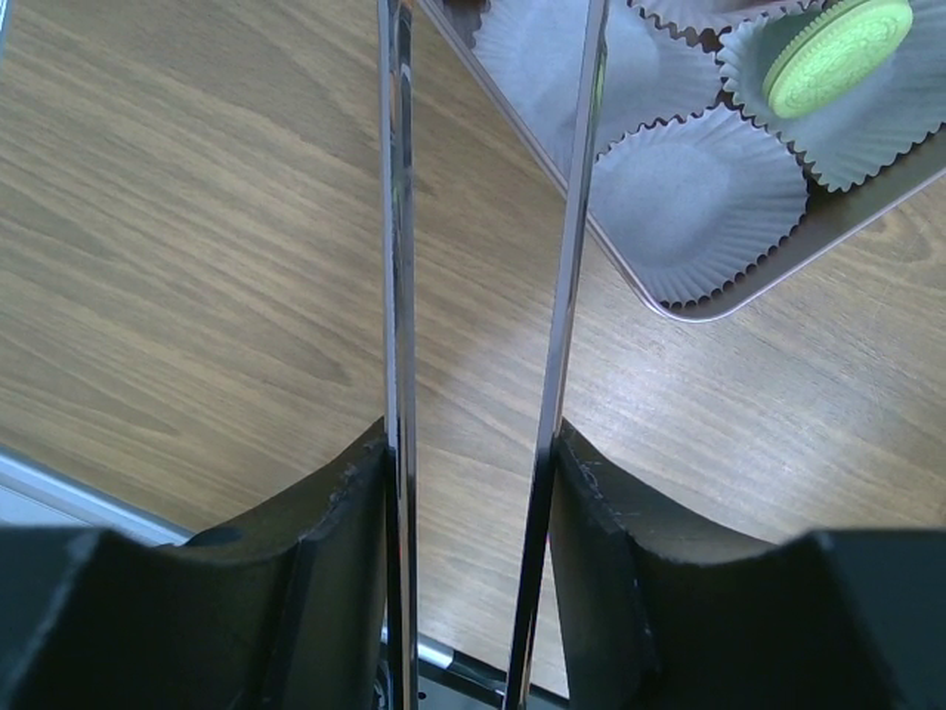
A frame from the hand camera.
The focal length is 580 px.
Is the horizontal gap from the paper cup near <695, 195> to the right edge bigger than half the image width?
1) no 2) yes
1
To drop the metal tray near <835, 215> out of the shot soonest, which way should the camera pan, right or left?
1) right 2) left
2
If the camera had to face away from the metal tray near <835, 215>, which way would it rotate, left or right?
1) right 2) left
2
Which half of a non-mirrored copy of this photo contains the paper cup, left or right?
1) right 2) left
1
